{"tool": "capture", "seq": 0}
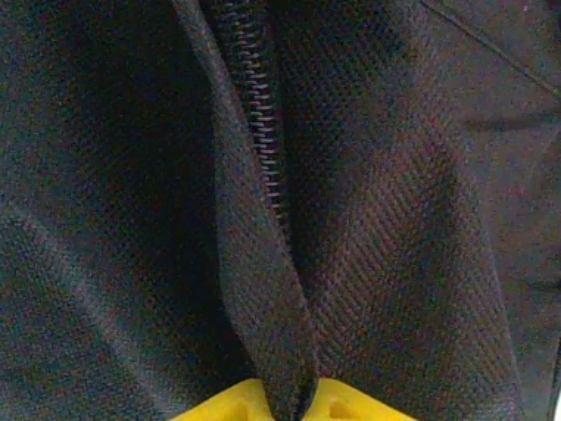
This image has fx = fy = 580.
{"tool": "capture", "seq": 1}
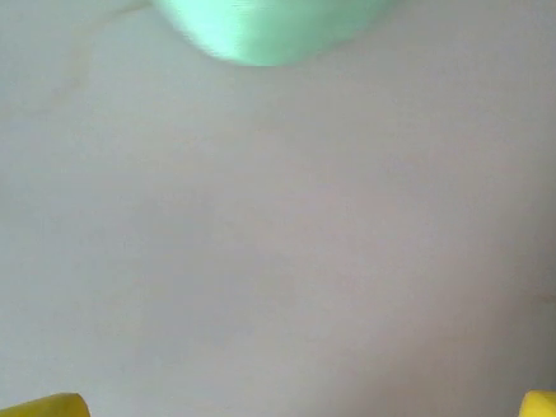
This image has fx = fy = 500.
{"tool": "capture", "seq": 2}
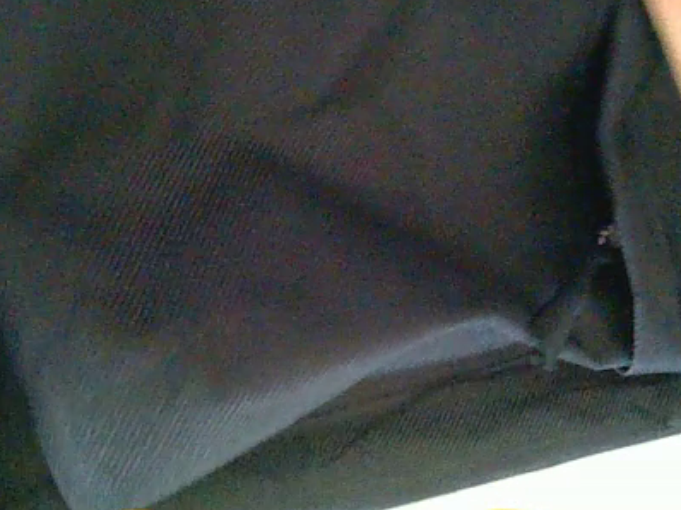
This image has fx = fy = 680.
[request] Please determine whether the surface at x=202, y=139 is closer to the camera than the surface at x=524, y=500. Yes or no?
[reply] yes
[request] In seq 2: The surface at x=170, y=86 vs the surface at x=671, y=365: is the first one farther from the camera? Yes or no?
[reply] no
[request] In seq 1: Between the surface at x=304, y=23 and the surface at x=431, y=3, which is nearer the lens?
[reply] surface at x=304, y=23
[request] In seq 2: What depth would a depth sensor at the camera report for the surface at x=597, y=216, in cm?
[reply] 18.2
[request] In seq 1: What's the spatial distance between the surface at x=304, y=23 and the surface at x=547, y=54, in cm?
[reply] 13.2
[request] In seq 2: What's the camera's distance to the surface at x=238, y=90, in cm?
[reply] 13.6
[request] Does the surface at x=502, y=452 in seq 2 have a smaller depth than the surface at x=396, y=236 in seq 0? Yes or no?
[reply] no
